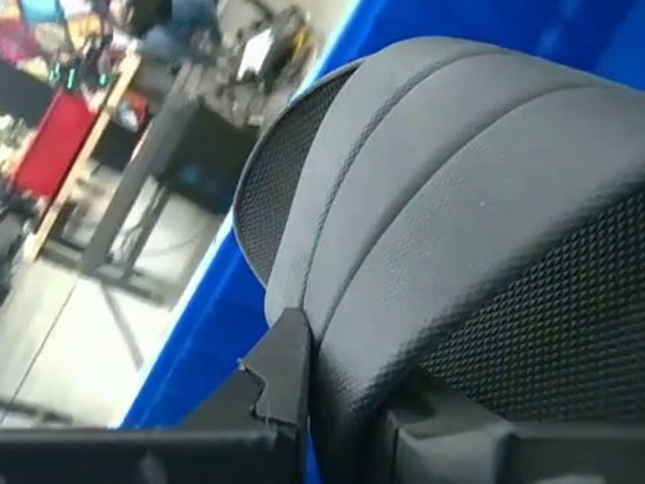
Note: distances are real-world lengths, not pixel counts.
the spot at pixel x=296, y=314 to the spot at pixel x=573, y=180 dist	2 in
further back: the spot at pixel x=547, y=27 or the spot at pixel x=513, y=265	the spot at pixel x=547, y=27
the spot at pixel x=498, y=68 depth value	4 in
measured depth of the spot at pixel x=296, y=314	4 in
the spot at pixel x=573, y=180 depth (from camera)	3 in
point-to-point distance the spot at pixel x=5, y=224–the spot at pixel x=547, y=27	123 in
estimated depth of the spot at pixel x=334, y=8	112 in
